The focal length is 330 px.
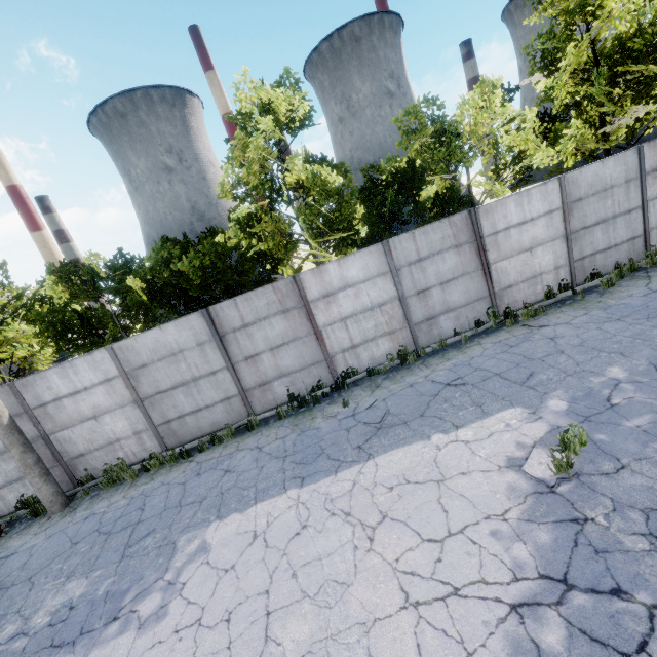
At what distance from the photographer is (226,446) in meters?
9.37

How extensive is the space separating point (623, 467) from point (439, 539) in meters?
2.77

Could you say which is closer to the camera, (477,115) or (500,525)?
(500,525)

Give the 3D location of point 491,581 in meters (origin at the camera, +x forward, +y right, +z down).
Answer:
(3.86, 1.91, 2.97)

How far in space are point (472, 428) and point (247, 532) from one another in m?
4.65

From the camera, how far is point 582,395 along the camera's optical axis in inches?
245

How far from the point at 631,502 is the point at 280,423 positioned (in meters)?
7.49

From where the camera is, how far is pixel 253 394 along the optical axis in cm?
1044

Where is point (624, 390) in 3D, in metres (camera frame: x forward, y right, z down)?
(5.97, 5.38, 1.13)

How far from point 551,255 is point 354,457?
30.7 ft

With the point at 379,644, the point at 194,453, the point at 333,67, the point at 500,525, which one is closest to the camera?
the point at 379,644

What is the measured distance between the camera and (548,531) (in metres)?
4.16

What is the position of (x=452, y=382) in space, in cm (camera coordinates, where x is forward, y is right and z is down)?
(824, 310, 135)

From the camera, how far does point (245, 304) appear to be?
998cm

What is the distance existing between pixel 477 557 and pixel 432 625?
0.98 m

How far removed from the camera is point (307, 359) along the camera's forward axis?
10477 mm

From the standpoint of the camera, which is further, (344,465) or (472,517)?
(344,465)

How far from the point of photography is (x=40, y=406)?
31.4 feet

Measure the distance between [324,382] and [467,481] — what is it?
19.4ft

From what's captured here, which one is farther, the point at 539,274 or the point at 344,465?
the point at 539,274

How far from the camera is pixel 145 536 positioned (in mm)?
6859

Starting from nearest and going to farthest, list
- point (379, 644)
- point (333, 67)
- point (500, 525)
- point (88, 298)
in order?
point (379, 644), point (500, 525), point (88, 298), point (333, 67)

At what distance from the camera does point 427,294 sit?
10.5m
